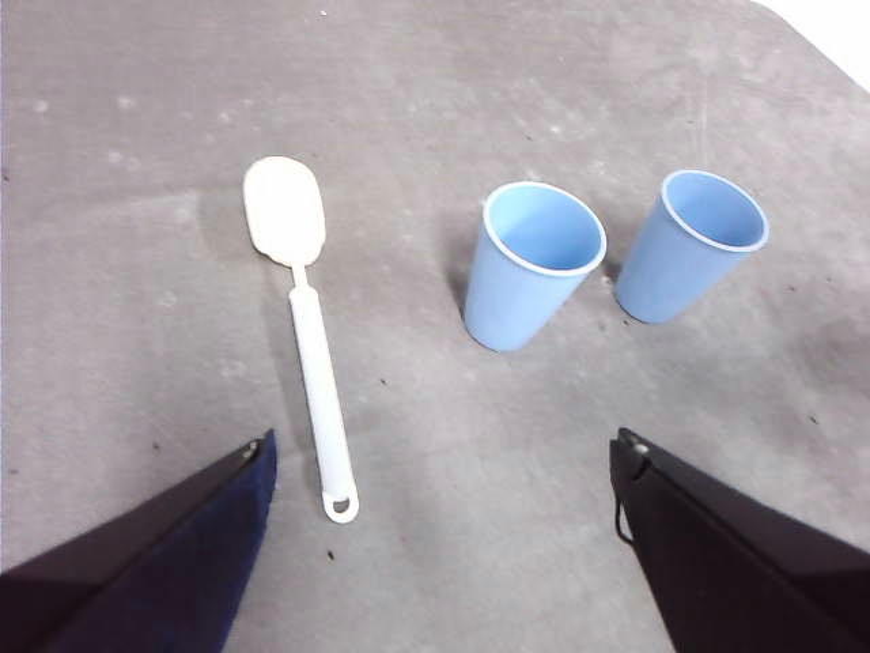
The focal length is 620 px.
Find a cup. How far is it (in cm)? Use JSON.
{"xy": [541, 241], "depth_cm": 44.7}
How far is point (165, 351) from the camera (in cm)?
40.4
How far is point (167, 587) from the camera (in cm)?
8.9
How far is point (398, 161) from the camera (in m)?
0.57
